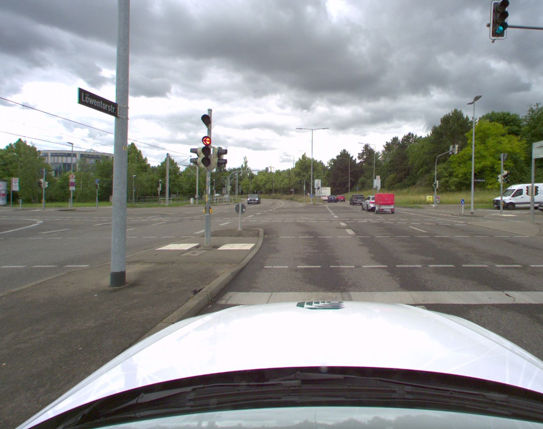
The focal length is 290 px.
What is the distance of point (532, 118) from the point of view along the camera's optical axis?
1737 inches

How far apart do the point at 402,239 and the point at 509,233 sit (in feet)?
14.4

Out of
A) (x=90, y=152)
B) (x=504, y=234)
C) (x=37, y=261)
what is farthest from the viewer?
(x=90, y=152)

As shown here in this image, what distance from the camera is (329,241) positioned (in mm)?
8903

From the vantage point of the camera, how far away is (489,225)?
1165 centimetres

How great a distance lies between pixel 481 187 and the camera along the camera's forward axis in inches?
1668

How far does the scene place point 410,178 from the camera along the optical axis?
63771mm

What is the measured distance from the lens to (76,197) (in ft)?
166

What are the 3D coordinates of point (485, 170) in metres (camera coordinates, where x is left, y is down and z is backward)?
(-36.33, -7.20, -43.19)

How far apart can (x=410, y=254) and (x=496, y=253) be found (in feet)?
7.10

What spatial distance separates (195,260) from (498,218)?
17.6 meters

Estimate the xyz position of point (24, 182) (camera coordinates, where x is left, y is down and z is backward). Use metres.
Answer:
(38.08, -5.26, -51.66)

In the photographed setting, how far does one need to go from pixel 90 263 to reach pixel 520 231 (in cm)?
1390

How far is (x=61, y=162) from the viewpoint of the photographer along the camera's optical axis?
77342mm

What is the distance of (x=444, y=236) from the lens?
933 centimetres

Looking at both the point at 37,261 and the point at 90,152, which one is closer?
the point at 37,261

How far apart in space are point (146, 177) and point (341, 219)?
53.6 meters

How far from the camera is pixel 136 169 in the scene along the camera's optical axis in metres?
55.3

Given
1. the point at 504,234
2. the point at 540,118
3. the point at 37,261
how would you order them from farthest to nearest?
the point at 540,118 → the point at 504,234 → the point at 37,261

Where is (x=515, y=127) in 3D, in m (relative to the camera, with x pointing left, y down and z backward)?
(-47.82, -16.74, -48.18)

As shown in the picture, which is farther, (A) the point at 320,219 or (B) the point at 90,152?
(B) the point at 90,152

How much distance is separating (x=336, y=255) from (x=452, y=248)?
333 cm

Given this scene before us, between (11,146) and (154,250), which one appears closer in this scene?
(154,250)
